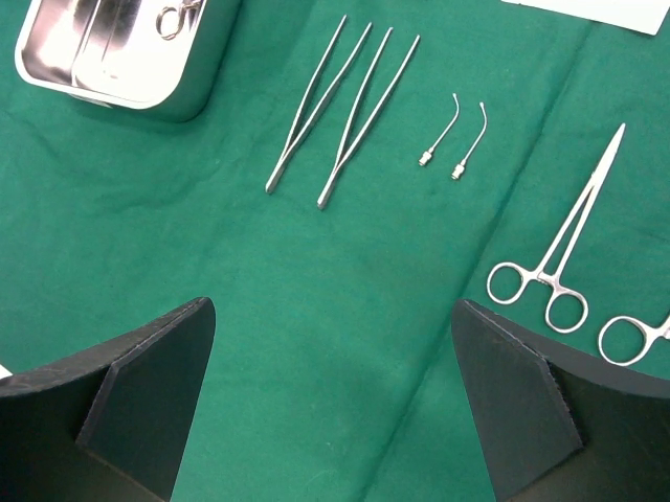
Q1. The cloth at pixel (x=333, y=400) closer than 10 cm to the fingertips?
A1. no

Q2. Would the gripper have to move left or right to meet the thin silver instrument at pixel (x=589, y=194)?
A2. right

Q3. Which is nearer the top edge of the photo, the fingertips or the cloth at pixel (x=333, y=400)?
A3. the fingertips

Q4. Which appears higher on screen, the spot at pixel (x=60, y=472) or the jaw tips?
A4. the jaw tips

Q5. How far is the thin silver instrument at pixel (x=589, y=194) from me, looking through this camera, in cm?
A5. 24.0 cm

